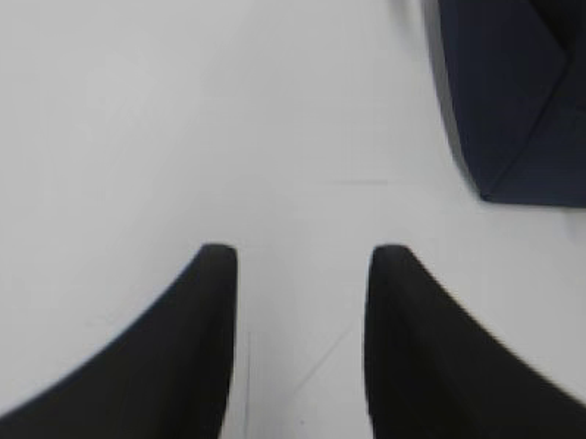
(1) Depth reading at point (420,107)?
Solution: Around 39.0 cm
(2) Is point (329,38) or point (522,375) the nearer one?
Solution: Point (522,375)
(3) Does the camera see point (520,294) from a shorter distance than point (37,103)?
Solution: Yes
